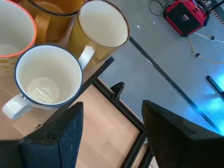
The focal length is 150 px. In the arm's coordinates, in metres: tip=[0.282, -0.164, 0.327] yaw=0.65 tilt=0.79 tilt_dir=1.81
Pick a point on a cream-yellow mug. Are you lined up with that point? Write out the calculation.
Cream-yellow mug: at (103, 28)
Where the gripper would land if it went straight down: (55, 131)
Gap right in the picture ≈ 0.030 m
Gap up in the picture ≈ 0.150 m
Picture right, in the arm's axes = (cos(yaw), sin(yaw)) = (cos(0.65), sin(0.65)) = (0.796, 0.605)
Picture up, in the arm's axes = (-sin(yaw), cos(yaw)) = (-0.605, 0.796)
Move = gap right · picture right + gap up · picture up = 0.030 · (0.796, 0.605) + 0.150 · (-0.605, 0.796) = (-0.067, 0.138) m
New position = tip + move = (0.282, -0.164) + (-0.067, 0.138) = (0.215, -0.026) m
Length of the move = √((-0.067)² + 0.138²) = 0.153 m
Lined up (within 0.02 m)? 0.153 ≥ 0.02, so no
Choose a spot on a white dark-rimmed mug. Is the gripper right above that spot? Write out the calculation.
White dark-rimmed mug: at (48, 76)
Where the gripper would land if it went straight down: (55, 131)
Gap right in the picture ≈ -0.042 m
Gap up in the picture ≈ 0.075 m
Picture right, in the arm's axes = (cos(yaw), sin(yaw)) = (cos(0.65), sin(0.65)) = (0.796, 0.605)
Picture up, in the arm's axes = (-sin(yaw), cos(yaw)) = (-0.605, 0.796)
Move = gap right · picture right + gap up · picture up = -0.042 · (0.796, 0.605) + 0.075 · (-0.605, 0.796) = (-0.079, 0.034) m
New position = tip + move = (0.282, -0.164) + (-0.079, 0.034) = (0.203, -0.130) m
Length of the move = √((-0.079)² + 0.034²) = 0.086 m
Lined up (within 0.02 m)? 0.086 ≥ 0.02, so no
